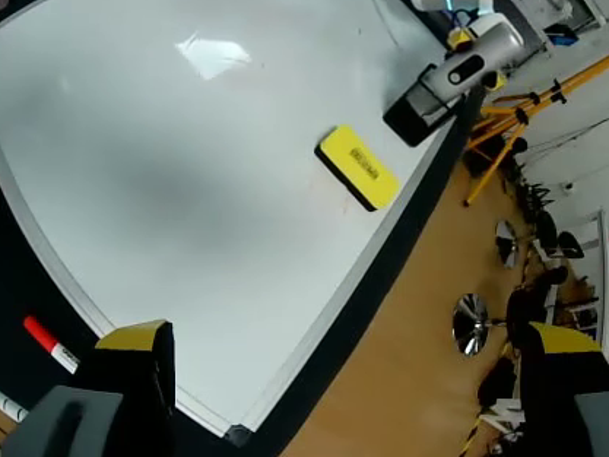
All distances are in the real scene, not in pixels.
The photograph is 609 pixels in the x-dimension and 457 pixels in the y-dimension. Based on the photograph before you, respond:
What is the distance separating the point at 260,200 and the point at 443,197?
1.620 m

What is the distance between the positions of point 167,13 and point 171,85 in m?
0.130

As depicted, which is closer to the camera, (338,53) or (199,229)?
(199,229)

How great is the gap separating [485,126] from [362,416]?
193.7cm

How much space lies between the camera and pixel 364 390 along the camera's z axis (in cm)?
116.0

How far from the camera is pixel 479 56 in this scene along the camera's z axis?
0.286 metres

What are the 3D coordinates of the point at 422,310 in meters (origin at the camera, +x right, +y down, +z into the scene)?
(0.568, 0.416, 1.405)

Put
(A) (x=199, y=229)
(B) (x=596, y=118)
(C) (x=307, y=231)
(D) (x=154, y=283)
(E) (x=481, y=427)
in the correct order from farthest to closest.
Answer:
1. (B) (x=596, y=118)
2. (E) (x=481, y=427)
3. (C) (x=307, y=231)
4. (A) (x=199, y=229)
5. (D) (x=154, y=283)

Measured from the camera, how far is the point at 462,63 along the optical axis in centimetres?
30.7

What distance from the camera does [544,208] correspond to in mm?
2386

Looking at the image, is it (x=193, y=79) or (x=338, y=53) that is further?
(x=338, y=53)

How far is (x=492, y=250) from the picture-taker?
1826 millimetres

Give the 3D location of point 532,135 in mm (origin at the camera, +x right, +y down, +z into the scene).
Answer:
(1947, -772, 2030)

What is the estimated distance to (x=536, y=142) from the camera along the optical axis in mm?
2044

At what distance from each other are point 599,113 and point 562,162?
0.613 meters

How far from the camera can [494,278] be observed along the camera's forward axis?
175.8 centimetres

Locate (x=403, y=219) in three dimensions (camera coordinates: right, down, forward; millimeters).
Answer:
(136, -11, 407)

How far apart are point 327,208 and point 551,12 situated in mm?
1969

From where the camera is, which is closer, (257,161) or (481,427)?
(257,161)

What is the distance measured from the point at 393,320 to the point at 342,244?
3.609 ft

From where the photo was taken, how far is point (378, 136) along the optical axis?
1.397 ft

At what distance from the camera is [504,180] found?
85.80 inches

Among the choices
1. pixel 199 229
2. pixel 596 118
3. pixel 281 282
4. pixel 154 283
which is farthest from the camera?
pixel 596 118
